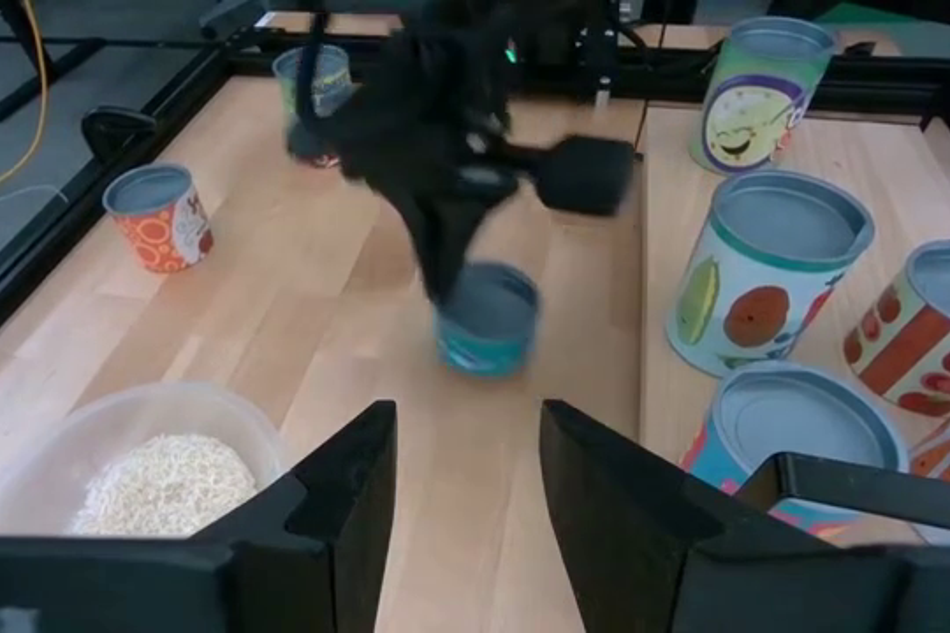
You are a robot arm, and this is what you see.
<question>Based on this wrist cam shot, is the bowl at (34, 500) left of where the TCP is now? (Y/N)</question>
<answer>Y</answer>
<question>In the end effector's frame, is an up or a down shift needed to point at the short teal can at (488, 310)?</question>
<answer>down</answer>
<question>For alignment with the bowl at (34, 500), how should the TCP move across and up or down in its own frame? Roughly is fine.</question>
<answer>0.20 m left, 0.13 m down</answer>
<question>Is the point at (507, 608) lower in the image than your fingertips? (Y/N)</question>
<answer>Y</answer>
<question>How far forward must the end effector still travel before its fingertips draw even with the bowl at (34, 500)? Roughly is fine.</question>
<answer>~0.14 m</answer>
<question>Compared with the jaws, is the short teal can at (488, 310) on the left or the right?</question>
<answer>right</answer>
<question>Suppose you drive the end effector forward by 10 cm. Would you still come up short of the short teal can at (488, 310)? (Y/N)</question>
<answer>Y</answer>
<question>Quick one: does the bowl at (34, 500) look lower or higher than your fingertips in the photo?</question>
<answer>lower</answer>
